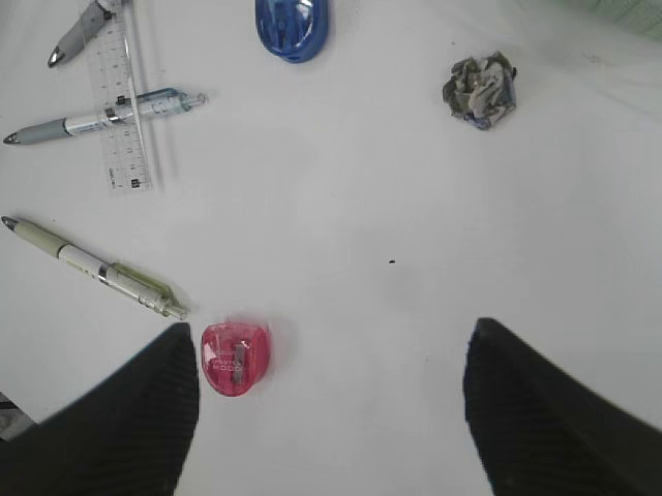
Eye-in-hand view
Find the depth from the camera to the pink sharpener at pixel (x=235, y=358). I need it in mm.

approx. 292 mm

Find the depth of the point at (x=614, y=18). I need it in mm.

approx. 236 mm

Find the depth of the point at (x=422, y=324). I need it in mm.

approx. 276 mm

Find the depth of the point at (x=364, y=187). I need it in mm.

approx. 279 mm

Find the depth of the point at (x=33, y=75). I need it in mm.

approx. 334 mm

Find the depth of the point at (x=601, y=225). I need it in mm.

approx. 246 mm

